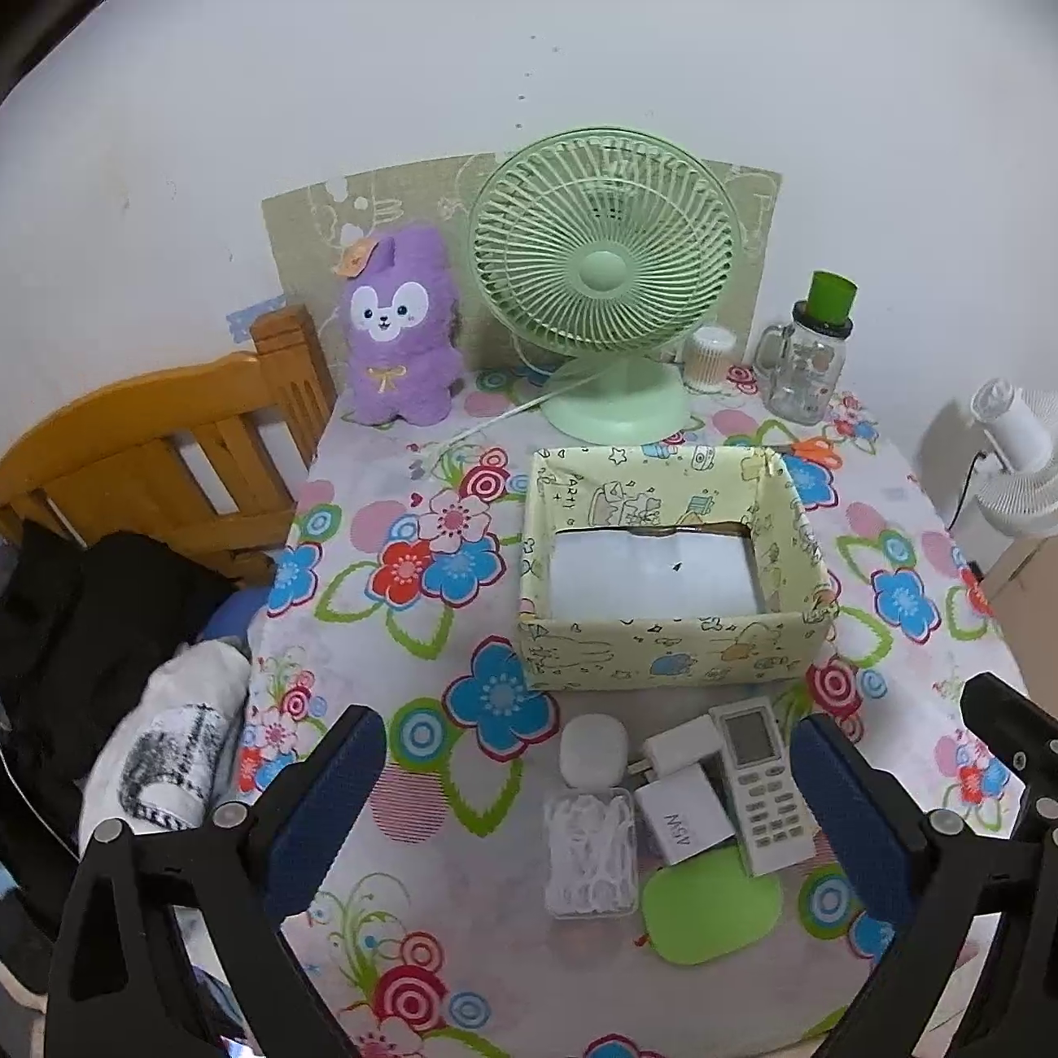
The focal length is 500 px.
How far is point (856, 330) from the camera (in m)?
0.608
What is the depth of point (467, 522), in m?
0.454
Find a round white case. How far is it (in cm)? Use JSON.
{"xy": [594, 749], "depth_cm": 31.8}
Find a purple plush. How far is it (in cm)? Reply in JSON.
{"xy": [398, 326], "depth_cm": 45.5}
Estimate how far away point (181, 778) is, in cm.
38.0
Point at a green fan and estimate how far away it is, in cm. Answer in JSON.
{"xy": [605, 269], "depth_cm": 32.3}
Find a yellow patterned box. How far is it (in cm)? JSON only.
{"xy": [674, 655], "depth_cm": 30.5}
